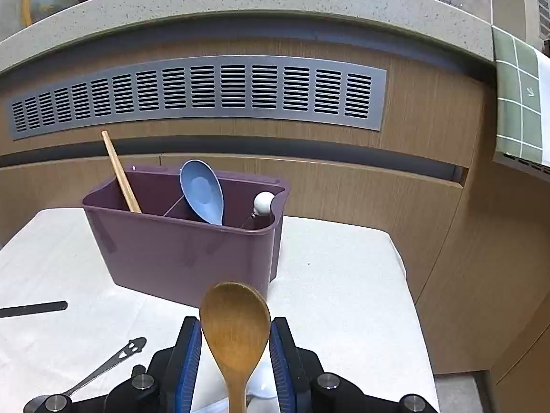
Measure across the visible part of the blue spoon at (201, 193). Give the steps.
True size ≈ 3.7 cm
Endpoints: (183, 198), (222, 188)
Apparent size = sqrt((222 - 183)^2 + (198 - 188)^2) = 40 px
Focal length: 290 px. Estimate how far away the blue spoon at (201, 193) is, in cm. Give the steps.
Distance from the camera = focal length * true size / apparent size = 290 * 3.7 / 40 = 26.8 cm
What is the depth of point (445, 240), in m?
0.371
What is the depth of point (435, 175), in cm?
33.1
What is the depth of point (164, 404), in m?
0.072
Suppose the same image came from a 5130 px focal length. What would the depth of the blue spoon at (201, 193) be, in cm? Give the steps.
Distance from the camera = focal length * true size / apparent size = 5130 * 3.7 / 40 = 474.5 cm
